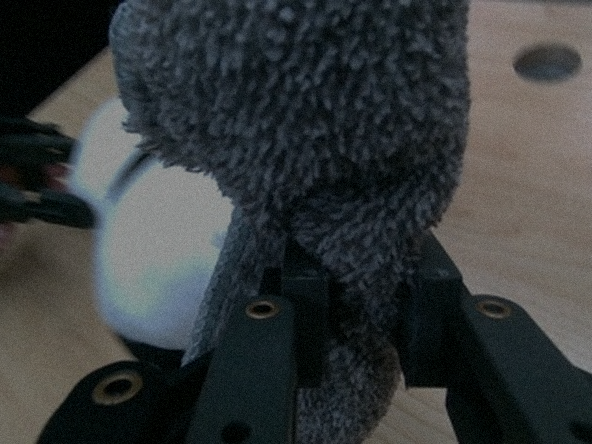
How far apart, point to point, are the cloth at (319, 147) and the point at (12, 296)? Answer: 39.7 centimeters.
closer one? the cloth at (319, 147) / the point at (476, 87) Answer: The cloth at (319, 147).
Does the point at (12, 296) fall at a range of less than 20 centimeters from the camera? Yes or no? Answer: No.
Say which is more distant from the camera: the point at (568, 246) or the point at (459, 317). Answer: The point at (568, 246).
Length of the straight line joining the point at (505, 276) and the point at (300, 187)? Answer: 20.4 centimeters.
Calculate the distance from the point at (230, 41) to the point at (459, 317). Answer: 6.2 centimeters.
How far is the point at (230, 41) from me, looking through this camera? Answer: 6.5 centimeters.
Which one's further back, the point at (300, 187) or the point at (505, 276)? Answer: The point at (505, 276).
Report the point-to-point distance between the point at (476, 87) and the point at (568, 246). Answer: 15.9 centimeters.
